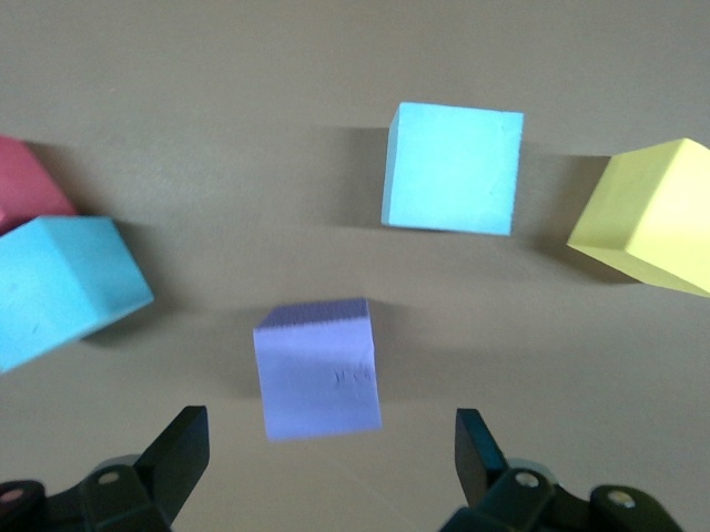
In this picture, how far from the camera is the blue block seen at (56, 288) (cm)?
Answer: ~21.4 centimeters
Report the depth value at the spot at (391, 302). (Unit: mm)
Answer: ~276 millimeters
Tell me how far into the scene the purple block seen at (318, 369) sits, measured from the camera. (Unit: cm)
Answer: ~21.8 centimeters
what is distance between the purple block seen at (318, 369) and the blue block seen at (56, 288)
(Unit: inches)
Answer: ~5.4 inches
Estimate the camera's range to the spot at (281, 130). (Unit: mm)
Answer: ~262 millimeters
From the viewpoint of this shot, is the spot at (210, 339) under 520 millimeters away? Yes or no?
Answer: yes
